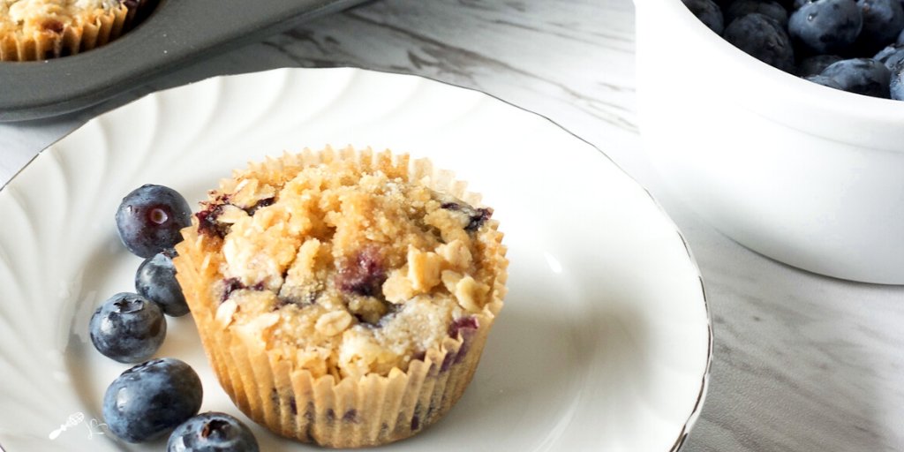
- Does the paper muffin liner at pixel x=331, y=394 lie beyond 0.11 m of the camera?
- Yes
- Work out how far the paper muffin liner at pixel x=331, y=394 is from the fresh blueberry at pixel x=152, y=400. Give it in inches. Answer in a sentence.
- From the paper muffin liner at pixel x=331, y=394 to the fresh blueberry at pixel x=152, y=400 it is 1.4 in.
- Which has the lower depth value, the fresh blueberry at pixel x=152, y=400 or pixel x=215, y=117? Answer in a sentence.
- Between the fresh blueberry at pixel x=152, y=400 and pixel x=215, y=117, the one more in the foreground is the fresh blueberry at pixel x=152, y=400.
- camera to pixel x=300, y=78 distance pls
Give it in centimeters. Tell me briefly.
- The depth of pixel x=300, y=78 is 34.1 cm.
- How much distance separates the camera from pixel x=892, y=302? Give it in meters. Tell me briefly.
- The z-distance from the camera to pixel x=892, y=302 is 0.322 m.
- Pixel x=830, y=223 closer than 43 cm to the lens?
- Yes
